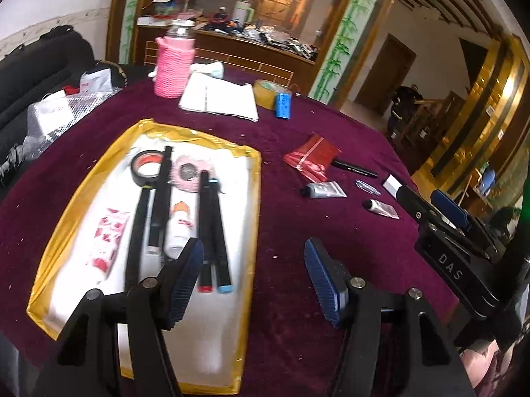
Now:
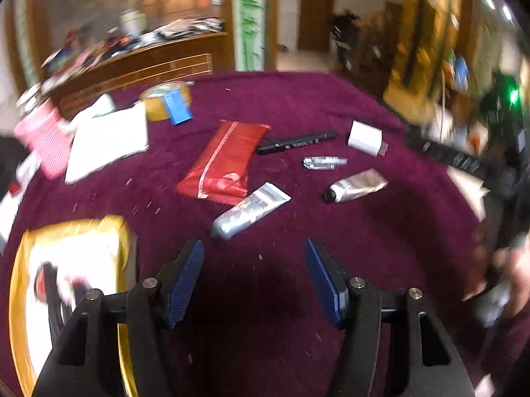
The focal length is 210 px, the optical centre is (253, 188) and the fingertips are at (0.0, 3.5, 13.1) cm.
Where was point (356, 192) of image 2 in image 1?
[382, 211]
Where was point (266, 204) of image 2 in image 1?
[335, 191]
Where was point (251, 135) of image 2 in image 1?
[332, 150]
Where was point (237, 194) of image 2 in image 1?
[320, 177]
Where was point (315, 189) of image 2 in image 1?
[360, 198]
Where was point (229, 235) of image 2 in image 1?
[315, 195]
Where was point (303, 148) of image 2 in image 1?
[357, 174]
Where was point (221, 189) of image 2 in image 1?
[313, 170]
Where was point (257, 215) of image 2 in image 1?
[330, 194]
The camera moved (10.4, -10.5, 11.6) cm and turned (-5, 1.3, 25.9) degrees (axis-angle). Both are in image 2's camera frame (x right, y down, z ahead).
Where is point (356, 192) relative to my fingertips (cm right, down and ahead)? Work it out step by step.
In image 1: (382, 211)
Lens distortion: too large to triangulate
Estimated depth ≈ 24.1 cm
Right of the camera ≈ 13.0 cm
Down from the camera ≈ 0.6 cm
Offset = (right, down, depth) - fingertips = (13.0, 0.6, 24.1) - (0.0, 3.5, 13.1) = (13.0, -2.9, 11.0) cm
Would the fingertips close on that exact spot? no
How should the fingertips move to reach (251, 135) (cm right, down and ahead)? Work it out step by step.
In image 1: (332, 150)
Lens distortion: too large to triangulate
Estimated depth ≈ 30.7 cm
Right of the camera ≈ -0.2 cm
Down from the camera ≈ -7.9 cm
Offset = (right, down, depth) - fingertips = (-0.2, -7.9, 30.7) - (0.0, 3.5, 13.1) = (-0.2, -11.4, 17.6) cm
Would the fingertips close on that exact spot? no
